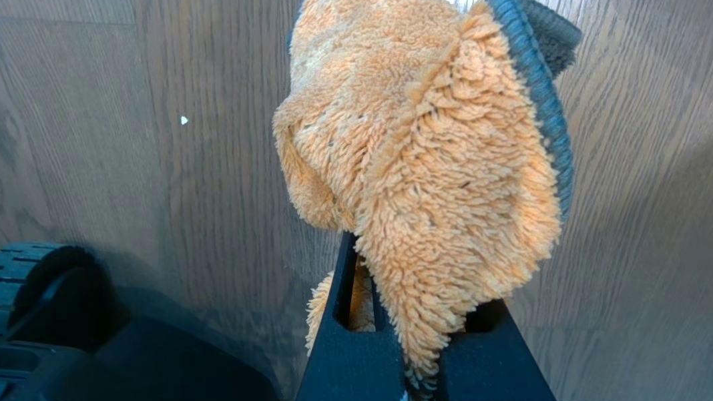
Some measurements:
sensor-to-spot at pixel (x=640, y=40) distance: 37 cm
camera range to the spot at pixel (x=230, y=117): 41 cm
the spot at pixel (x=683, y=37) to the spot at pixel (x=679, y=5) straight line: 3 cm
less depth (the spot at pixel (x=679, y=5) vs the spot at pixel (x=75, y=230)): The spot at pixel (x=679, y=5)
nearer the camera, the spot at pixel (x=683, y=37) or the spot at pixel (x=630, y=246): The spot at pixel (x=683, y=37)
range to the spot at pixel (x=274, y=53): 39 cm
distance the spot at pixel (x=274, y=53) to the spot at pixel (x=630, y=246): 41 cm
